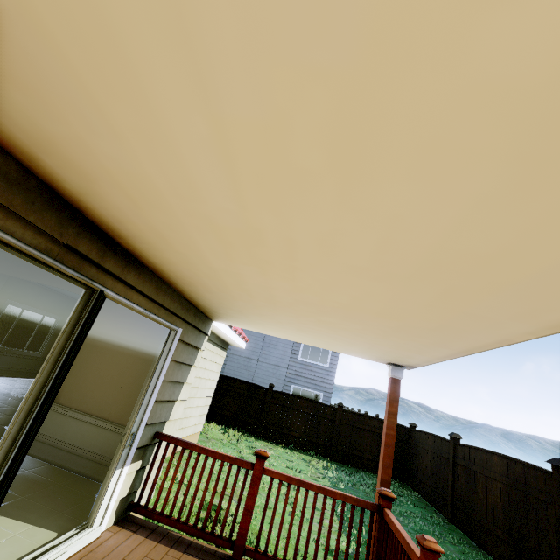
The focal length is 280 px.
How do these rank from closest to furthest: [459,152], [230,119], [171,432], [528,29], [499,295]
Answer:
[528,29] < [459,152] < [230,119] < [499,295] < [171,432]

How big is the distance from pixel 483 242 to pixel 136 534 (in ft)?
13.4

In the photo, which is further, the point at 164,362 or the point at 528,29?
the point at 164,362

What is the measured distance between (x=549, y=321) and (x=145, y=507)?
4216 mm

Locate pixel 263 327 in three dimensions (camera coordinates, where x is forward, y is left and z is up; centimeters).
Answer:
(399, 23, -68)

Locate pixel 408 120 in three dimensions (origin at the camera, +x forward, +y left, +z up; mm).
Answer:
(745, -341, 425)

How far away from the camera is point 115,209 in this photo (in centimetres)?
170

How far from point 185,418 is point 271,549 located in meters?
3.93

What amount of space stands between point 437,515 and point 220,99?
1124 cm

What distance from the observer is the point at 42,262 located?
1.77 meters

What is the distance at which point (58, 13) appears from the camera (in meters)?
0.73

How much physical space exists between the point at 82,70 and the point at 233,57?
0.52 metres

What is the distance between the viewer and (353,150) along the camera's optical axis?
0.87 meters

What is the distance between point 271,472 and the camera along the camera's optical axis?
323 centimetres

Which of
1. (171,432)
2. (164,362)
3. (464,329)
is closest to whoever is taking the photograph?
(464,329)

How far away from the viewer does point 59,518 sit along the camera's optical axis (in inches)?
112

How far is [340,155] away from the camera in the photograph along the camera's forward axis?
91cm

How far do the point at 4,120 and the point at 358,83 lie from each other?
1458mm

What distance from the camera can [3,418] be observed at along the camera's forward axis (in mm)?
5090

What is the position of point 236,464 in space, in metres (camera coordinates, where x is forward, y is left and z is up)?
(3.29, 0.51, -2.17)

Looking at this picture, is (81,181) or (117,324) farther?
(117,324)

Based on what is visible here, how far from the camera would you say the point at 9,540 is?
2.40m

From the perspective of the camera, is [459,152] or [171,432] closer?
[459,152]
